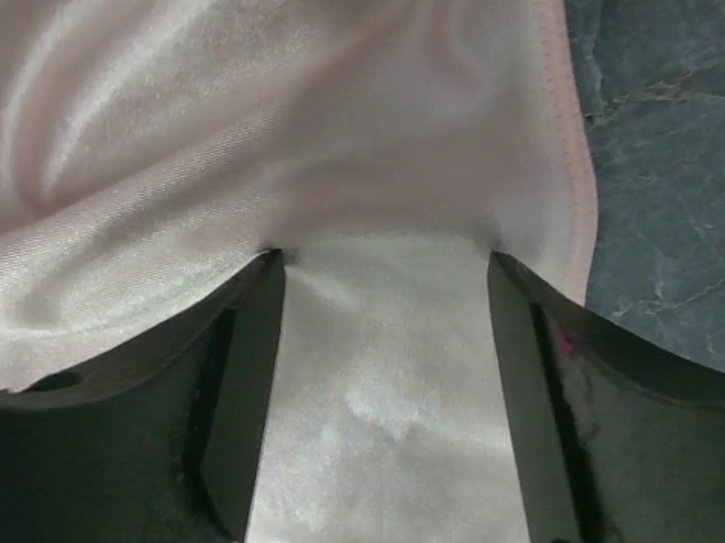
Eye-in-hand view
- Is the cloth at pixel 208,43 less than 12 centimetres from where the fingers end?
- Yes.
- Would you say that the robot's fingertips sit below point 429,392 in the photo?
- No.
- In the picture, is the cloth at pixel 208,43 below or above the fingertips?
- Above.
